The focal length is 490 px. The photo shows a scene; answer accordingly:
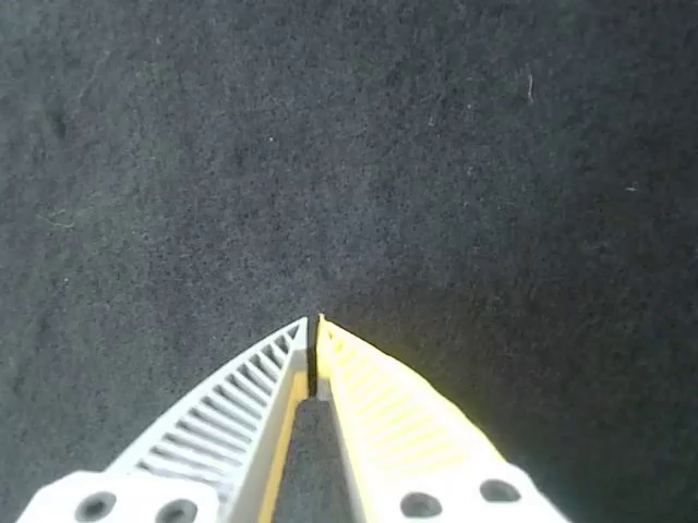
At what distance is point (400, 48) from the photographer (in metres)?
0.15

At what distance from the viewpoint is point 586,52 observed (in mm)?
139

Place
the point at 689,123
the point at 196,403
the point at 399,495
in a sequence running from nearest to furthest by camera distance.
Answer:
1. the point at 399,495
2. the point at 196,403
3. the point at 689,123

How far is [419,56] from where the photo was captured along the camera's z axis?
15.0 centimetres

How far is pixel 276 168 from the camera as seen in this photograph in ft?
0.51

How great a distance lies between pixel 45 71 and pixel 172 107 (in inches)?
2.23

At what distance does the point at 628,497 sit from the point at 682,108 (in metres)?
0.10

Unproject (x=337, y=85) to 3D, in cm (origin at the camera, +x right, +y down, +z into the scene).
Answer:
(-0.3, -5.5, 15.5)

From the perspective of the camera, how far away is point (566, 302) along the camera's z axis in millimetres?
132

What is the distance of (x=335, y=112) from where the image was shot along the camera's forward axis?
0.15 meters

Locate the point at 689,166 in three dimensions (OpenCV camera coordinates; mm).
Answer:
(90, -25, 130)

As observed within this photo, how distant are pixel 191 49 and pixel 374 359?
0.12 meters

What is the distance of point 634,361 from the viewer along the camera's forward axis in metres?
0.13

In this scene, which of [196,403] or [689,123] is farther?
[689,123]

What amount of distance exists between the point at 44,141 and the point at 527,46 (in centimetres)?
16.6

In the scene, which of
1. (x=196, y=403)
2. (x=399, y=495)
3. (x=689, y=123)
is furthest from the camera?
(x=689, y=123)

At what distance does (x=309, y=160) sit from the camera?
0.505ft

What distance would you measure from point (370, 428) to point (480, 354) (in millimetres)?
54

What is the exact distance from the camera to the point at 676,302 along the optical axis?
0.415 ft

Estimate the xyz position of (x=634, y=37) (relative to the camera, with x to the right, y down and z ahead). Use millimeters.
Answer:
(80, -62, 137)

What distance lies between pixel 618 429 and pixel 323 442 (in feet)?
0.26

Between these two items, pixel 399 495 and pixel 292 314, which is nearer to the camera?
pixel 399 495
